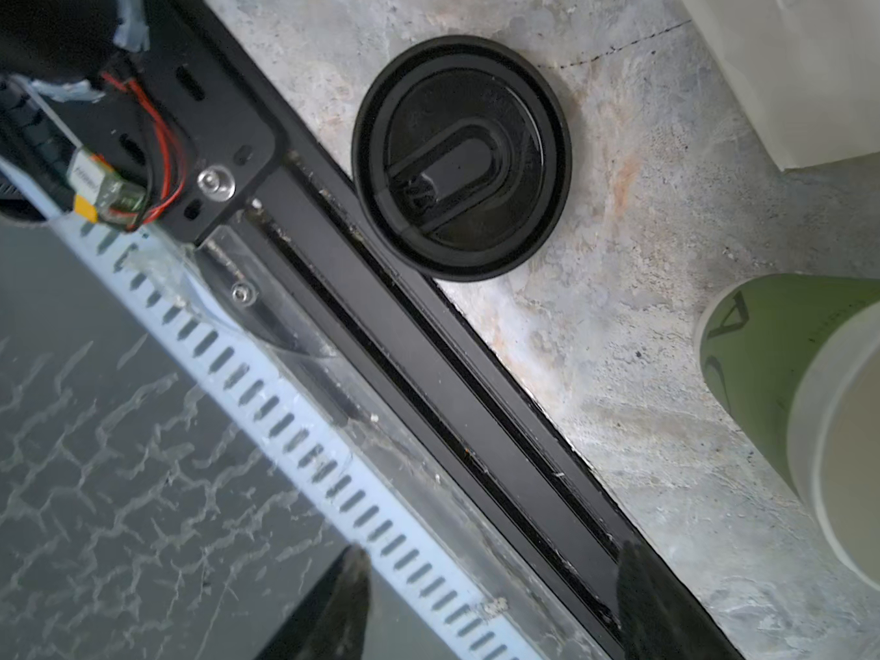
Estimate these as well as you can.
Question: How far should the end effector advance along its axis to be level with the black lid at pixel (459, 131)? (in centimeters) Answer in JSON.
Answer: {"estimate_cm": 12}

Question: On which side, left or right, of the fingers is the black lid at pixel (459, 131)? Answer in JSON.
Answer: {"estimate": "left"}

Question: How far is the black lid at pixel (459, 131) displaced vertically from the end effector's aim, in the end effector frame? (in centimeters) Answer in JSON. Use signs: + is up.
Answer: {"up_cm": 7}

